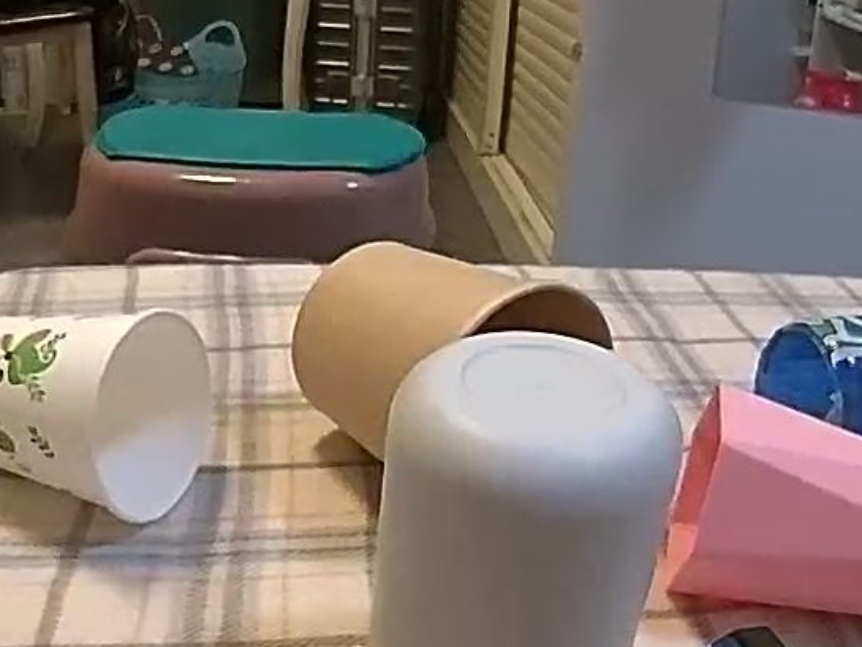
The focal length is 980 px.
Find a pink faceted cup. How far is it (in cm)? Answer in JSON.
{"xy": [815, 508], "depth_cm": 25.9}
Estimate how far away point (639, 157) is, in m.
1.31
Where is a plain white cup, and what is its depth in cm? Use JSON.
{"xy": [514, 563], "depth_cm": 19.8}
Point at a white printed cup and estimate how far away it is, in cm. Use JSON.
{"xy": [78, 405], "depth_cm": 29.4}
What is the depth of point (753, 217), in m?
1.35
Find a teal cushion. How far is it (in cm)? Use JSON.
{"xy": [260, 138], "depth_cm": 90.5}
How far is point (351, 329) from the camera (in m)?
0.33
